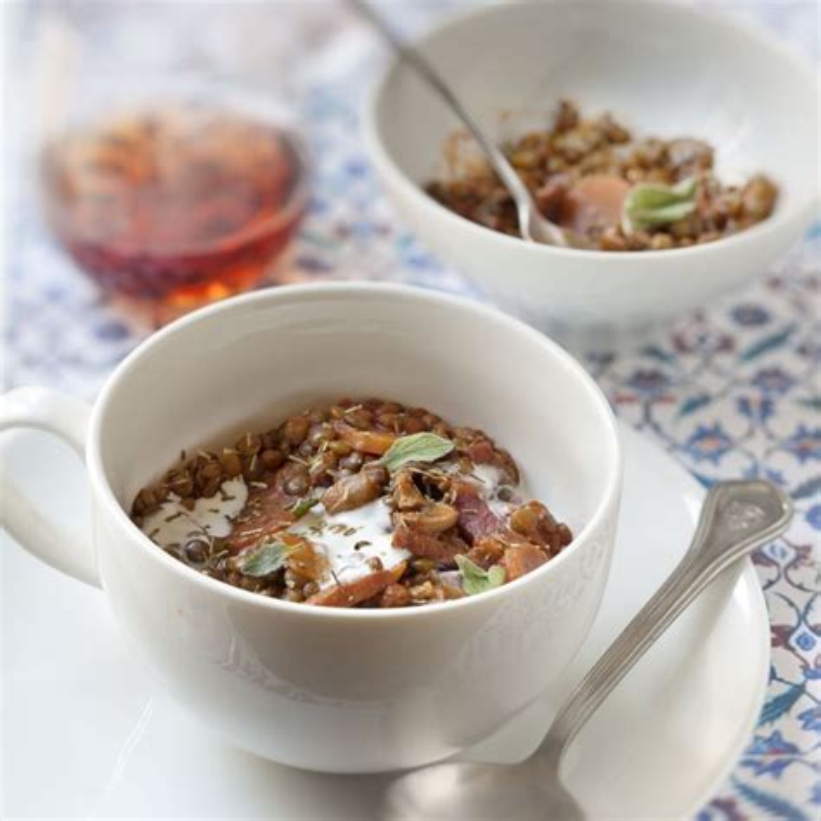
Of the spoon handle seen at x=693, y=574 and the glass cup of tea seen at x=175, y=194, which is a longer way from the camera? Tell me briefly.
That's the glass cup of tea.
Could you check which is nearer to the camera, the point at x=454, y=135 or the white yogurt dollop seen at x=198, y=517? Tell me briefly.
The white yogurt dollop seen at x=198, y=517, it seems.
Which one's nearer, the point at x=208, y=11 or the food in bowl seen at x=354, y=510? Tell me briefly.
Pretty sure it's the food in bowl seen at x=354, y=510.
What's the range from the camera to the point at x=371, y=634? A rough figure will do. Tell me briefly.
16 inches from the camera.
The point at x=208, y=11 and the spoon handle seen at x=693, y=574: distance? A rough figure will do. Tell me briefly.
I'd say 17 inches.
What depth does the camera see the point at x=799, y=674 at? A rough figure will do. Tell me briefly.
It's 19 inches away.
